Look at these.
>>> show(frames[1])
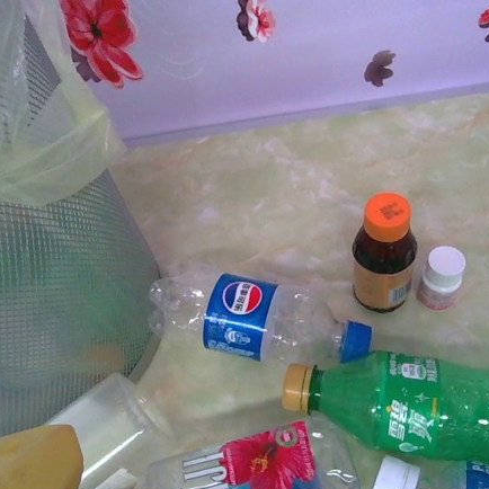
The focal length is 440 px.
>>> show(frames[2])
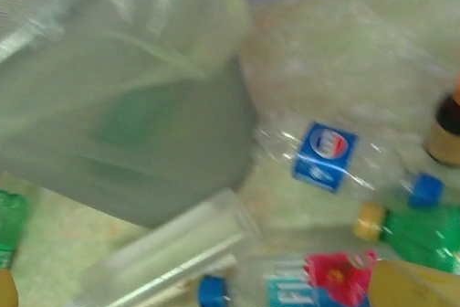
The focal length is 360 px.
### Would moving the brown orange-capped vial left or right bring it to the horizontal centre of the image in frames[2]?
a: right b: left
b

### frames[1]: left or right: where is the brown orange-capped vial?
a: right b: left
a

